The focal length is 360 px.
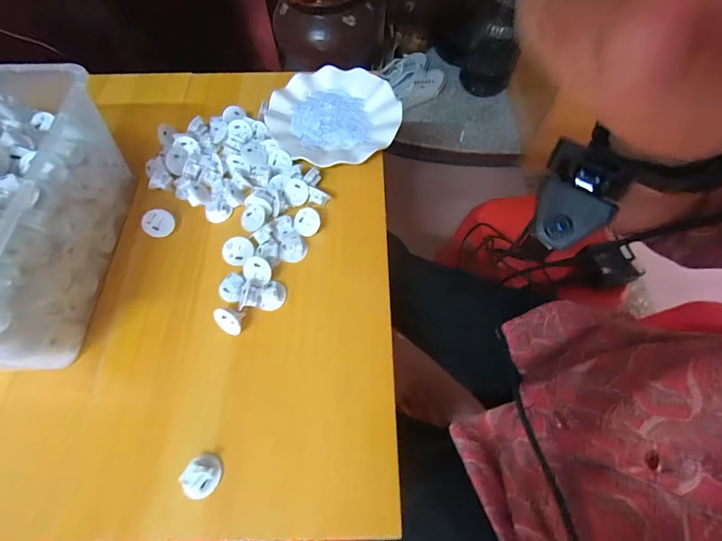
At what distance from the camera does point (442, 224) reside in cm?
102.4

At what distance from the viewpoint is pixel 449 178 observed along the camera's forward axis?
1077 millimetres

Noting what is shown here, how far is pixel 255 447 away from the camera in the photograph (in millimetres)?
340

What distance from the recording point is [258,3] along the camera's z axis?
109.8 cm

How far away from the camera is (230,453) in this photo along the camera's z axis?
0.336 metres

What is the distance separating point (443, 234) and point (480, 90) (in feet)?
1.752

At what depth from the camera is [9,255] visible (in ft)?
0.960

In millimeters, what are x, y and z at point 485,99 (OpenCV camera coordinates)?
(413, -566, 1148)

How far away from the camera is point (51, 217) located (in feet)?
1.078

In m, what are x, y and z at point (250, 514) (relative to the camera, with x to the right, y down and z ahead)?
(-0.093, 0.204, 0.311)

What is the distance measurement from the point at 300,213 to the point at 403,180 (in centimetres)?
69.6

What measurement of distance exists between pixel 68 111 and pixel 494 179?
3.284 feet

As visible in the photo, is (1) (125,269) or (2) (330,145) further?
(2) (330,145)

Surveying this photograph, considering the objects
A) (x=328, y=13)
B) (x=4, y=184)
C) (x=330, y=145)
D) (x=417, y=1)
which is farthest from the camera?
(x=417, y=1)

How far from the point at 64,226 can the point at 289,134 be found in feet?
0.897

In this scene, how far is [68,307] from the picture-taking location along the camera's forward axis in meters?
0.354

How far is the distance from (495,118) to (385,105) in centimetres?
74.8

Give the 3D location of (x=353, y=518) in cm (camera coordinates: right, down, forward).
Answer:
(-0.6, 20.8, 30.9)

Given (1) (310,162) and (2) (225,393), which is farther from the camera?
(1) (310,162)

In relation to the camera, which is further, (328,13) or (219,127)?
(328,13)

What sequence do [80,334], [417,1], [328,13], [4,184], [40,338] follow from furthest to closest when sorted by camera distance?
[417,1]
[328,13]
[80,334]
[40,338]
[4,184]

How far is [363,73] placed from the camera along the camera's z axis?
51.9 cm

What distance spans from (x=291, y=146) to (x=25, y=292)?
31.1 cm
